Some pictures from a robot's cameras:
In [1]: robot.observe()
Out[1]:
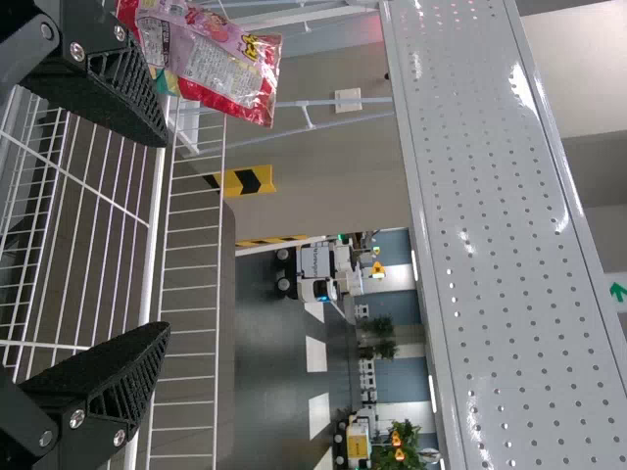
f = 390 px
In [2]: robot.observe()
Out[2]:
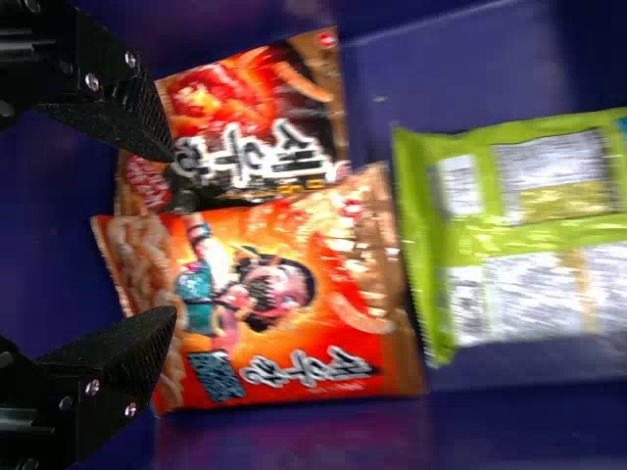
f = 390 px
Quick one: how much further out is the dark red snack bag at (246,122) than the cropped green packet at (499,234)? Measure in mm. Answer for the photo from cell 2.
60

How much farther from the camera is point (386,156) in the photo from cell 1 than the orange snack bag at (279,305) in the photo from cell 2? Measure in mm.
1370

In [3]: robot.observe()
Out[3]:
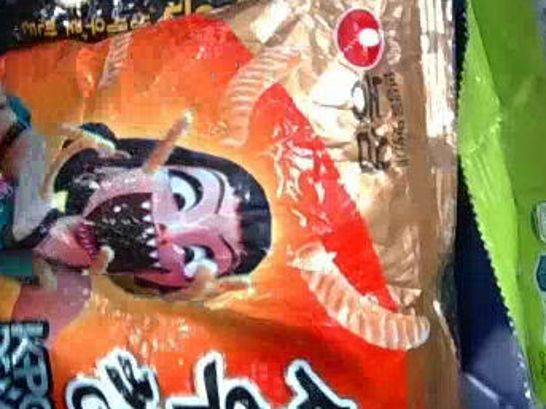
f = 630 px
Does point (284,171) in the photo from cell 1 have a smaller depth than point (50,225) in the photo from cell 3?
no

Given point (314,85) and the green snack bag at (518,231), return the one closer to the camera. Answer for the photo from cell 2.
green snack bag at (518,231)

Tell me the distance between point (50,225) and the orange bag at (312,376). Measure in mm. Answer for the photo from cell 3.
89

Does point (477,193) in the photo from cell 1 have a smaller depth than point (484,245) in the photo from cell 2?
no

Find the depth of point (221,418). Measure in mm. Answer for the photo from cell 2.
306

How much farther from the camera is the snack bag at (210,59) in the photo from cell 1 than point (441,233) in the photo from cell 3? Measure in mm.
313

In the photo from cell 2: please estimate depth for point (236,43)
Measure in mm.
331

